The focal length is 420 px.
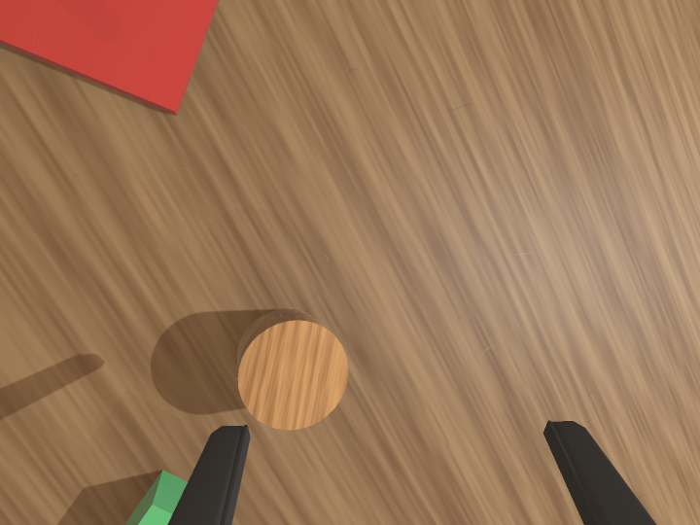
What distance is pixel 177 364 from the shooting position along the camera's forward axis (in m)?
0.16

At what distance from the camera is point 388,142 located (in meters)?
0.18

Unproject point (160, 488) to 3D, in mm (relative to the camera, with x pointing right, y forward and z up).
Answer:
(-69, 151, -82)

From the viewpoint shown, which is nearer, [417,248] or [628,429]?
[417,248]

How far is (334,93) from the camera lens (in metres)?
0.17

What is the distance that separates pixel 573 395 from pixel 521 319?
0.172 ft

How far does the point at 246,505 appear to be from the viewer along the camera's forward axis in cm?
17.2

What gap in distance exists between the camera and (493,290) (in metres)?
0.20

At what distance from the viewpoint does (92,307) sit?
0.15 m

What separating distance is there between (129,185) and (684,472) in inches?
12.79

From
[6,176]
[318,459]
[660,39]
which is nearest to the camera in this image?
[6,176]

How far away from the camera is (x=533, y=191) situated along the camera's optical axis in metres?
0.20

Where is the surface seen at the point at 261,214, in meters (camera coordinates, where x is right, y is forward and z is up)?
(-0.036, 0.169, 0.020)

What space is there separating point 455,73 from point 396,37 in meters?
0.03

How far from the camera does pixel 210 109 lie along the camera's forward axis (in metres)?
0.16

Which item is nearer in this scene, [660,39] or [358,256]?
[358,256]

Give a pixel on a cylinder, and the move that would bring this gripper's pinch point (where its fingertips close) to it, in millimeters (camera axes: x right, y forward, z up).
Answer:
(291, 369), offset (-31, 56, -2)
